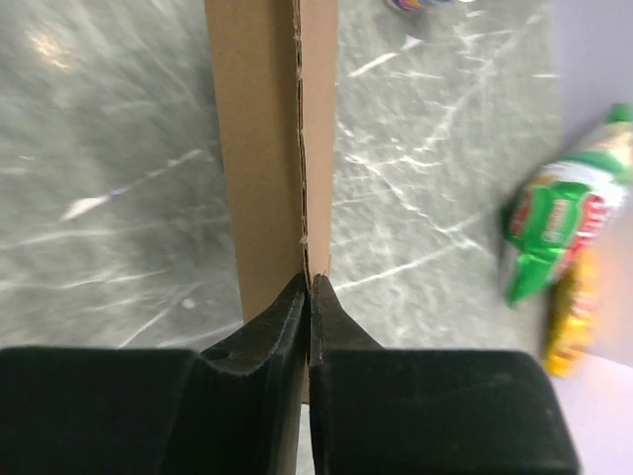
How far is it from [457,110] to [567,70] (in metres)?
0.257

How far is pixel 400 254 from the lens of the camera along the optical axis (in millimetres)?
386

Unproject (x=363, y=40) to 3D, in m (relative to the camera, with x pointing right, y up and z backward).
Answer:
(0.033, 0.161, -0.319)

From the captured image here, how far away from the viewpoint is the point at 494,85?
1.470 feet

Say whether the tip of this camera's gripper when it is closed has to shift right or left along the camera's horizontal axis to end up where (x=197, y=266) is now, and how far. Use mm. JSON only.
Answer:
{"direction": "left", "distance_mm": 79}

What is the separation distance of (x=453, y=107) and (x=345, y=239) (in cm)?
19.4

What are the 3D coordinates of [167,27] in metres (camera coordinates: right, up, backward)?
(-0.092, 0.122, -0.227)

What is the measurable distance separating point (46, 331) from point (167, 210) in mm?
93

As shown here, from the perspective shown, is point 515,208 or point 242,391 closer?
point 242,391

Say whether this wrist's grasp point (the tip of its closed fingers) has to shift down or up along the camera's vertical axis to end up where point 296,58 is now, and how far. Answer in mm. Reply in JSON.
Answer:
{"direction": "up", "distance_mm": 71}

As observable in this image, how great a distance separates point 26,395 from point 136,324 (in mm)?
232

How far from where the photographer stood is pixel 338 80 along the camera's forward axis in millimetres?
309

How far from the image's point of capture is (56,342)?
215 mm

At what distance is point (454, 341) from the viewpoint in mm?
474

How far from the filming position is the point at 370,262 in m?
0.361

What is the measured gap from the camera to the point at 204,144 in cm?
25.0

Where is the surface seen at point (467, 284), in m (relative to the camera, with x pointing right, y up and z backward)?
(0.175, -0.060, -0.473)

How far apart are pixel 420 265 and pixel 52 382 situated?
39.8 centimetres

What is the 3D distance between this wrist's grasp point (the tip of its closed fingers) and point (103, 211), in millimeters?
143

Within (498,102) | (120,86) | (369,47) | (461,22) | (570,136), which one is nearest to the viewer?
(120,86)

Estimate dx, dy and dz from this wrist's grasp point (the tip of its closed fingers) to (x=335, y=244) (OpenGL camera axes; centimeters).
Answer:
(1.5, 1.0, -18.2)

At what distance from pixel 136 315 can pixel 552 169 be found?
19.45 inches

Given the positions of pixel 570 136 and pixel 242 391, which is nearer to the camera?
pixel 242 391

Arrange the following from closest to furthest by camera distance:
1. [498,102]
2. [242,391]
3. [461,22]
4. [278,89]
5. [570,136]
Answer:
[242,391] < [278,89] < [461,22] < [498,102] < [570,136]

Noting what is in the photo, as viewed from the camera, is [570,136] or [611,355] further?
[611,355]

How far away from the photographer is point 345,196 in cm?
33.0

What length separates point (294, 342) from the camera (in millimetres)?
83
